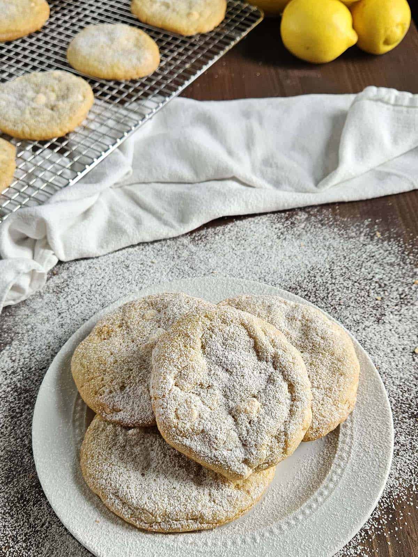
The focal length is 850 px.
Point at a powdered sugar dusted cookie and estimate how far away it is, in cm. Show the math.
Location: (161, 481)
Edges: (80, 454), (248, 509)
Size in pixels = sqrt((248 - 80)**2 + (509 - 454)**2) = 177 px
Actual size ~ 8.5 cm
Distance = focal length * actual size / size in pixels = 850 * 8.5 / 177 = 40.8 cm
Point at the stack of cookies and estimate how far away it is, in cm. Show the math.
Location: (205, 402)
Edges: (82, 460), (348, 335)
Size in pixels = sqrt((348 - 82)**2 + (460 - 335)**2) = 294 px
Actual size ~ 14.4 cm
Distance = focal length * actual size / size in pixels = 850 * 14.4 / 294 = 41.6 cm
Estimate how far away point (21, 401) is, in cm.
49.1
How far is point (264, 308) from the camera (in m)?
0.467
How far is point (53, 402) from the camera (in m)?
0.459
